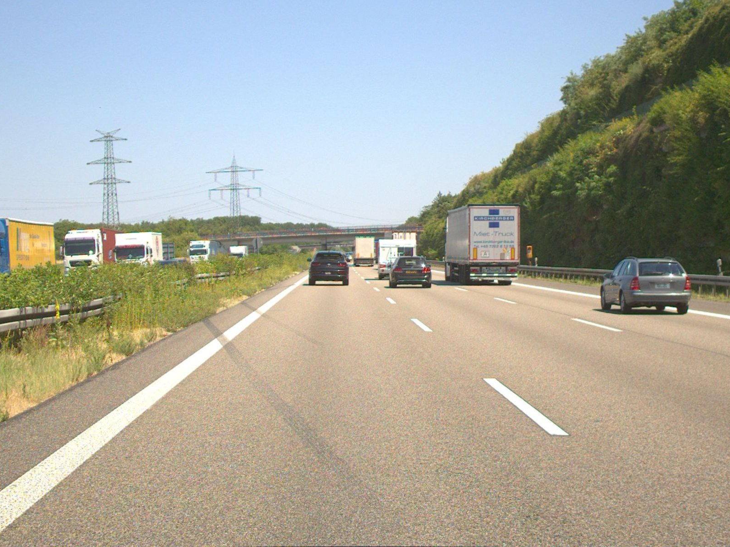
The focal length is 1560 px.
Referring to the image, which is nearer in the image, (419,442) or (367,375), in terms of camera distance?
(419,442)

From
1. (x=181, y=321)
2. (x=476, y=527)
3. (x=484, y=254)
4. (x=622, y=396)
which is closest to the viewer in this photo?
(x=476, y=527)

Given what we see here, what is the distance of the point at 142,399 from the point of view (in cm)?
1611

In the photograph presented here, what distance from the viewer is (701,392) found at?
17.3 m

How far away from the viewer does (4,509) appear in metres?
9.28

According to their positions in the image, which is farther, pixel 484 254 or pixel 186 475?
pixel 484 254

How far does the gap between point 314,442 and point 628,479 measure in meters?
3.00

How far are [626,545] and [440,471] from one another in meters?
2.84

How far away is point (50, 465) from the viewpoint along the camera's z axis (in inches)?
435

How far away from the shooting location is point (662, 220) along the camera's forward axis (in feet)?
258

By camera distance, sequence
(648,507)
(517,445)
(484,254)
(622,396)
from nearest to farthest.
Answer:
(648,507) < (517,445) < (622,396) < (484,254)

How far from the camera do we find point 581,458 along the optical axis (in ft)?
38.5

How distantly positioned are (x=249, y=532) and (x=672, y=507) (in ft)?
8.78

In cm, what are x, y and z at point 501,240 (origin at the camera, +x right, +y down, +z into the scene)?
(667, -160, 7655)

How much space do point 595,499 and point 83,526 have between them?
3.17 meters

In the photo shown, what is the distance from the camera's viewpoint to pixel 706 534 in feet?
28.0

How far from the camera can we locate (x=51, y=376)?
56.9 ft

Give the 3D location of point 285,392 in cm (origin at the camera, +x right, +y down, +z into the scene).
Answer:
(-87, 130, 1718)

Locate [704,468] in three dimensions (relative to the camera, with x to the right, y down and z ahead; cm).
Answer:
(243, 139, 1124)

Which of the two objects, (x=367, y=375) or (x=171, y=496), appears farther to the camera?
(x=367, y=375)

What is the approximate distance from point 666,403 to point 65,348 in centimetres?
856

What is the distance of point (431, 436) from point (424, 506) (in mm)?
3563

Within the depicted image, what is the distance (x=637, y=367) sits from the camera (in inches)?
824
